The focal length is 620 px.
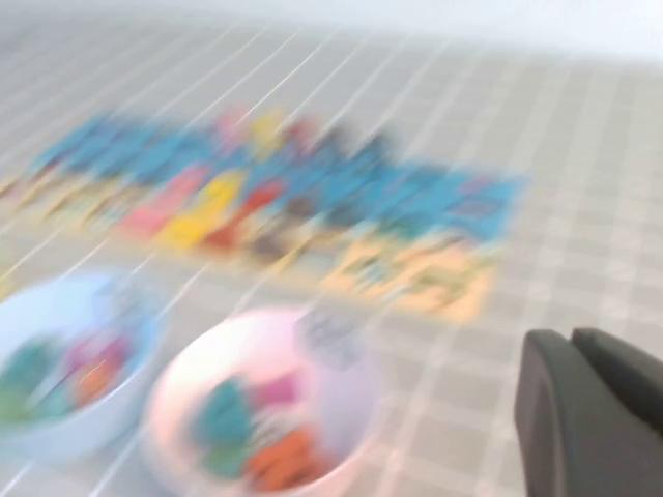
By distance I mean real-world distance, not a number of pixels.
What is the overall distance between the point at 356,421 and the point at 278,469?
0.051 meters

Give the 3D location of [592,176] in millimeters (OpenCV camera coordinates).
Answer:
(223, -66, 525)

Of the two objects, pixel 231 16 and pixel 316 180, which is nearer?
pixel 316 180

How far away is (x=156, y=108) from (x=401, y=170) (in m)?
0.302

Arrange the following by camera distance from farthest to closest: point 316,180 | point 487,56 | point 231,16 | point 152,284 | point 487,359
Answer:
point 231,16 → point 487,56 → point 316,180 → point 152,284 → point 487,359

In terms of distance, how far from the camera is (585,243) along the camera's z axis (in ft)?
1.510

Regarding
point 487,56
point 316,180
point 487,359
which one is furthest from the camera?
point 487,56

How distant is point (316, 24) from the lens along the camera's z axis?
84.3 cm

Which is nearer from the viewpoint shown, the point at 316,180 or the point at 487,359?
the point at 487,359

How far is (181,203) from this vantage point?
1.763ft

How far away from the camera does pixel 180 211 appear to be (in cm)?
52.7

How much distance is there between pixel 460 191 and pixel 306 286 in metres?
0.166

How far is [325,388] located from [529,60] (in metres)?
0.505

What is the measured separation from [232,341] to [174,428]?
62 mm

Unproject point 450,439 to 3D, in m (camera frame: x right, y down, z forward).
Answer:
(0.069, 0.101, 0.345)

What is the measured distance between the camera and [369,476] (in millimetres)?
332

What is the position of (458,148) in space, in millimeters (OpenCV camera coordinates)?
(123, -98, 573)

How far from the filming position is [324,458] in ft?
1.090

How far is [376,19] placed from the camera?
0.800m

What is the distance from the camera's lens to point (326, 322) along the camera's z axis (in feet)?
1.245

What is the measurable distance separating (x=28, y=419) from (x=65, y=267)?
6.00 inches

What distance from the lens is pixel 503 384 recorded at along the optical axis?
0.369m

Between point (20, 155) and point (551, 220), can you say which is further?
point (20, 155)
